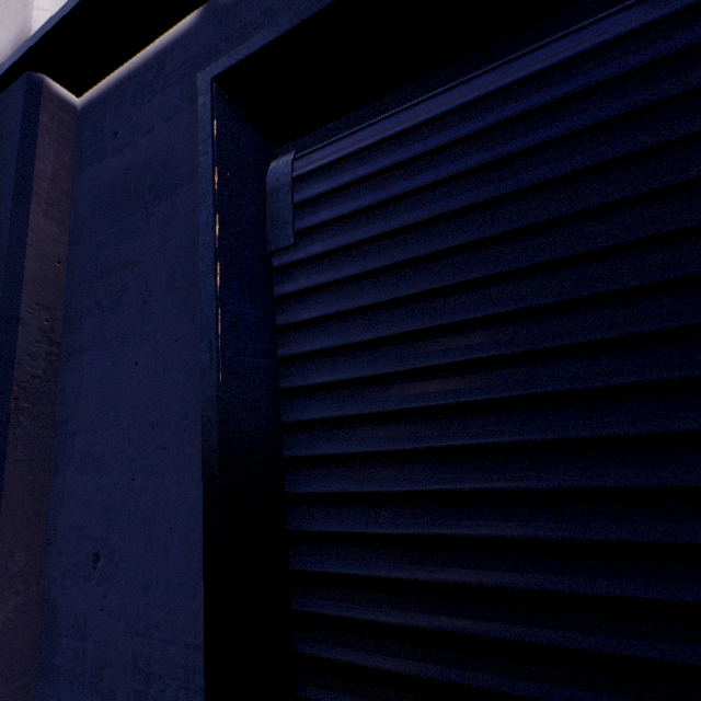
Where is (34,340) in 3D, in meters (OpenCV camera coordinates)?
(-1.43, -0.05, 1.58)

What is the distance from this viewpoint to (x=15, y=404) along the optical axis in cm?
148

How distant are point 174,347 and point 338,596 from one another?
1084 millimetres

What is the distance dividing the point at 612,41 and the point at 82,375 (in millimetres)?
2359

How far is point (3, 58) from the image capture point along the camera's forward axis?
195cm

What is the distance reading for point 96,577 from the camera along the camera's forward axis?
1.33 meters

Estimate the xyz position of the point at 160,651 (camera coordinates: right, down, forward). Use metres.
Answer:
(-0.63, 0.99, 1.16)

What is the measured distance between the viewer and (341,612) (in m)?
1.22

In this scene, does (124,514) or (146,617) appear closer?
(146,617)

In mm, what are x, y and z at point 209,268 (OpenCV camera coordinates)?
(-506, -293, 1260)

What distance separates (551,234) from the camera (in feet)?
3.66

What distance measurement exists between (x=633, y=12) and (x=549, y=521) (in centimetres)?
162

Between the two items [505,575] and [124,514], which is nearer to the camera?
[505,575]

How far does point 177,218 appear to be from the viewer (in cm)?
145

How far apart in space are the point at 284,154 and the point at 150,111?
2.11ft

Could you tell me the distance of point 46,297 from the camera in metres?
1.65

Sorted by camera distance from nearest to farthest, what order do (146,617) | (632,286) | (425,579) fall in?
(632,286) < (425,579) < (146,617)

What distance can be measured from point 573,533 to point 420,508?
1.42 ft

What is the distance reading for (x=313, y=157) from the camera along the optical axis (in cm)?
159

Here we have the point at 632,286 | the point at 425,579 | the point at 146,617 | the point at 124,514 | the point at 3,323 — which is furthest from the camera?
the point at 3,323

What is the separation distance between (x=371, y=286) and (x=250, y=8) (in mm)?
1276

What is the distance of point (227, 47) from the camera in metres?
1.48

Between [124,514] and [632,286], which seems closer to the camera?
[632,286]
